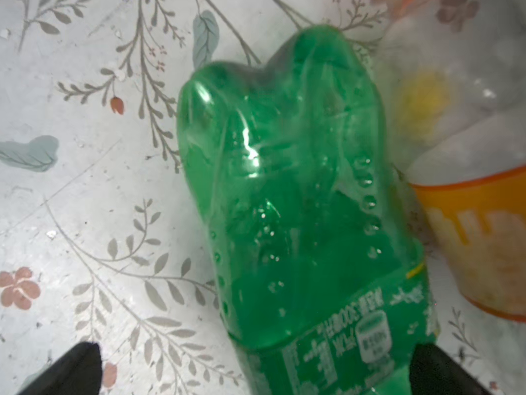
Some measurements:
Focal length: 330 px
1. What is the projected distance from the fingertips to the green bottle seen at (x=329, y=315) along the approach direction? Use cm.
approx. 0.5 cm
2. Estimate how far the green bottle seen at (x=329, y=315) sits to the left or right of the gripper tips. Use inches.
right 0.8 in
